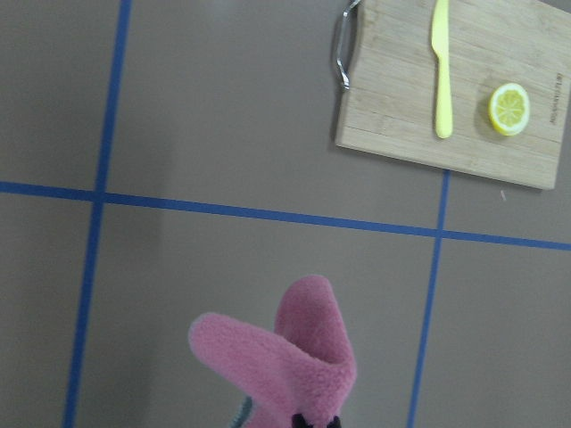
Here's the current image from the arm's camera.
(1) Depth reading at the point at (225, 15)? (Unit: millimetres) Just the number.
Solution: 430
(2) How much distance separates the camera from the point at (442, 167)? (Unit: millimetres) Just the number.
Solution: 512
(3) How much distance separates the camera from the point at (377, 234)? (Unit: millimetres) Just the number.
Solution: 500
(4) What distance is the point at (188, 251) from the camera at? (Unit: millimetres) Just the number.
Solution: 431
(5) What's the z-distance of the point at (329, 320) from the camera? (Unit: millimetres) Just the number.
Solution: 181
